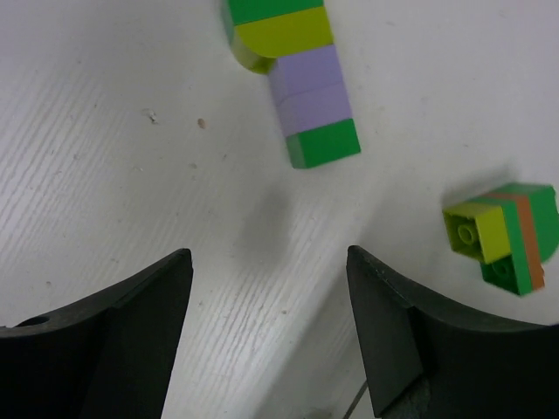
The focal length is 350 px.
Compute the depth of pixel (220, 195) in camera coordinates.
20cm
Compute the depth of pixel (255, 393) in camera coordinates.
22cm
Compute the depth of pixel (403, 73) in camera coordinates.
22cm
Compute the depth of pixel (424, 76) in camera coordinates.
22cm
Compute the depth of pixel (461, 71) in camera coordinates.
22cm
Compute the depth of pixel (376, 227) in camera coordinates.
23cm
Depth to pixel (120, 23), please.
18cm
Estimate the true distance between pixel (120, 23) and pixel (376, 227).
19cm
